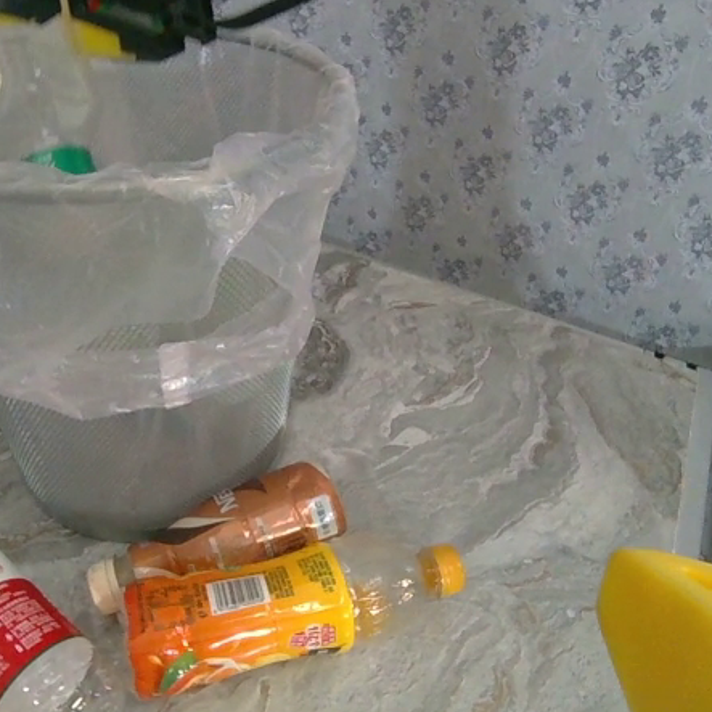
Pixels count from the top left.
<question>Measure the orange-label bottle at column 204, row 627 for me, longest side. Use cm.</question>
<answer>12.3 centimeters</answer>
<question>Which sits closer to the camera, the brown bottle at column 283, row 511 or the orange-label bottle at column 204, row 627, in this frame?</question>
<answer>The orange-label bottle</answer>
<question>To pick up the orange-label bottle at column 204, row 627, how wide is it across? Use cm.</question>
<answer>5.3 centimeters</answer>
